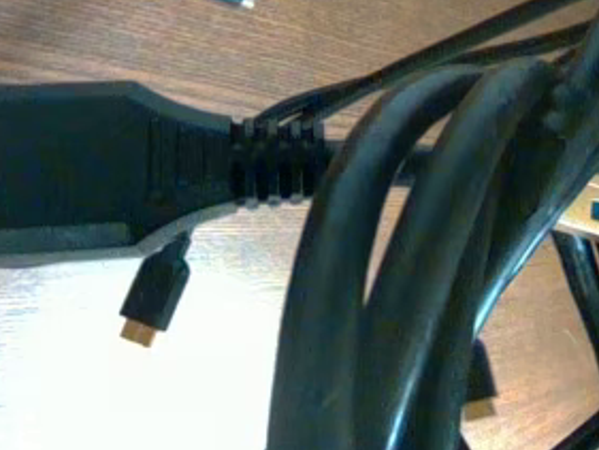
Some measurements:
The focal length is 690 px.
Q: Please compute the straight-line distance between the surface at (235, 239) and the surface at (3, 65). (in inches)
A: 5.4 inches
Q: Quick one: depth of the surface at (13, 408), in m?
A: 0.303 metres
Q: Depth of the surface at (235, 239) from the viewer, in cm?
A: 36.3 centimetres
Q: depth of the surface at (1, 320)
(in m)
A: 0.294 metres
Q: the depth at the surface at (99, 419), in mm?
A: 329 millimetres
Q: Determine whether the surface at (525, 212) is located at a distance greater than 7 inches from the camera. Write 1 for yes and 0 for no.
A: 0
